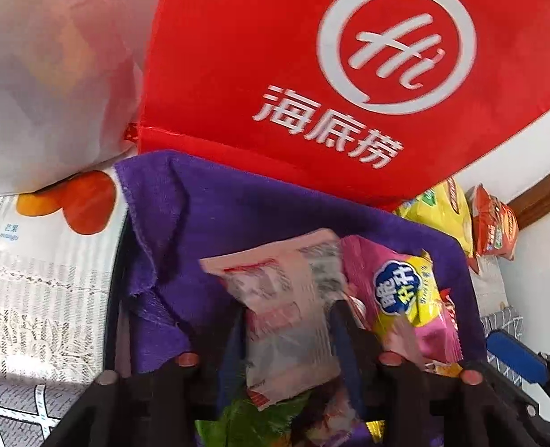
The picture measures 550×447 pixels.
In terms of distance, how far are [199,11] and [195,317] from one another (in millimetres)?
160

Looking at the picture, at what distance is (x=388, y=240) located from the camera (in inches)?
9.67

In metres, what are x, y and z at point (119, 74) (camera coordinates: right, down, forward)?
(-0.102, -0.098, 0.140)

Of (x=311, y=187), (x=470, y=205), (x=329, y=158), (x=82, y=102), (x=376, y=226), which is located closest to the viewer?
(x=82, y=102)

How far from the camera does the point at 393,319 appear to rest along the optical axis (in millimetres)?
165

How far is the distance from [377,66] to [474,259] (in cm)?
38.7

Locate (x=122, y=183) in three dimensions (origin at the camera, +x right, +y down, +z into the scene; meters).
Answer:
(-0.085, -0.023, 0.135)

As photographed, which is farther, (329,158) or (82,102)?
(329,158)

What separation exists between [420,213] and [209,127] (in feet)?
0.72

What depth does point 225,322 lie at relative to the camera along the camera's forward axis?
94mm

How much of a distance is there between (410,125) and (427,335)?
5.57 inches

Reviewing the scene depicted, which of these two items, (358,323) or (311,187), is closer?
(358,323)

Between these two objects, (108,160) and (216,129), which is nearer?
(216,129)

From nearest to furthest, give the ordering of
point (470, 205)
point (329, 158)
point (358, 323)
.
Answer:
1. point (358, 323)
2. point (329, 158)
3. point (470, 205)

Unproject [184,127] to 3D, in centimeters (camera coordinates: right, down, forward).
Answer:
(-5.4, -5.7, 15.1)

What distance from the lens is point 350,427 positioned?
0.10 metres

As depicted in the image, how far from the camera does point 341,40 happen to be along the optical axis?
0.342 feet

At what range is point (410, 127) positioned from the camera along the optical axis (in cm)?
14.7

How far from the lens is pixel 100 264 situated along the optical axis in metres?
0.15

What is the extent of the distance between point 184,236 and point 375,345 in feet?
0.44

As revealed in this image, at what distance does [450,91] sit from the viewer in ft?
0.39

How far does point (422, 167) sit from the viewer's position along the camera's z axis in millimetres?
178

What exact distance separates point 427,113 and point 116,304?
200 mm
